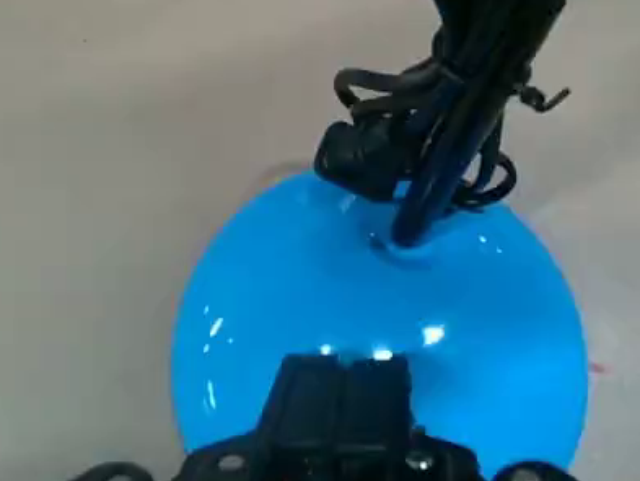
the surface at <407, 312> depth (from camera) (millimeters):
212
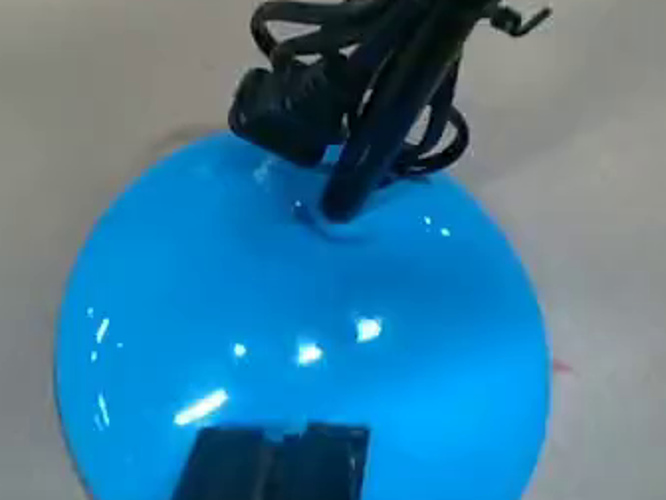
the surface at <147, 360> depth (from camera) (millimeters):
201
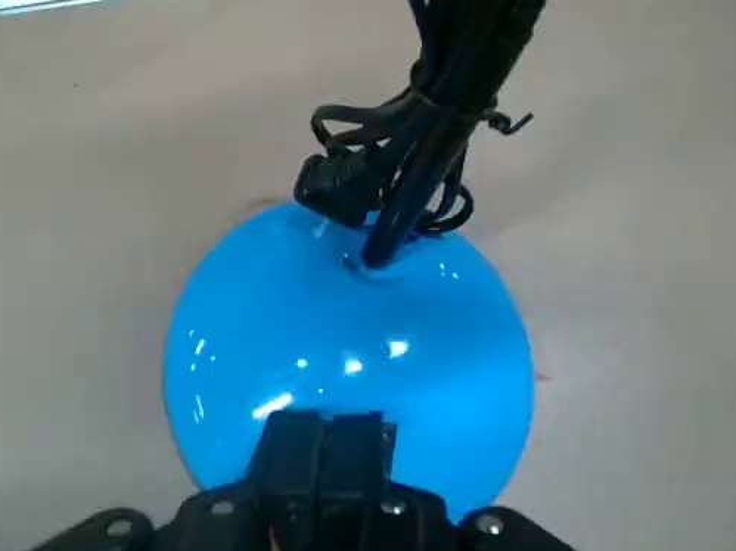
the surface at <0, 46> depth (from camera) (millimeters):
240
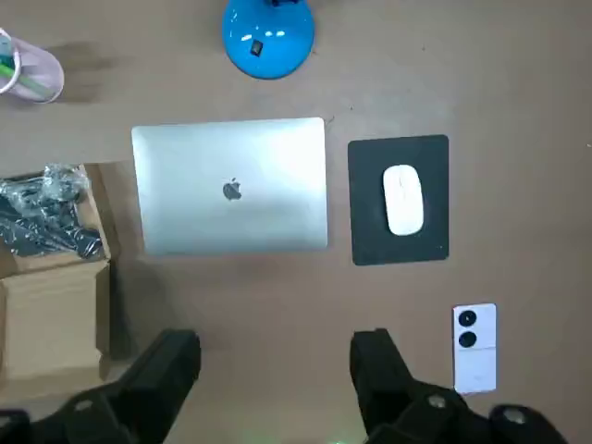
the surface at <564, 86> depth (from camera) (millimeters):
559
